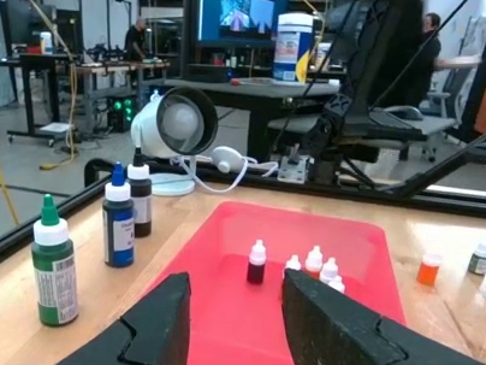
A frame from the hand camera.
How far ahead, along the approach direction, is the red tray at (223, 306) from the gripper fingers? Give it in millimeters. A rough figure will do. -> ~236 mm
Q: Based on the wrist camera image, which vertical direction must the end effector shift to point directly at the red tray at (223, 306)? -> down
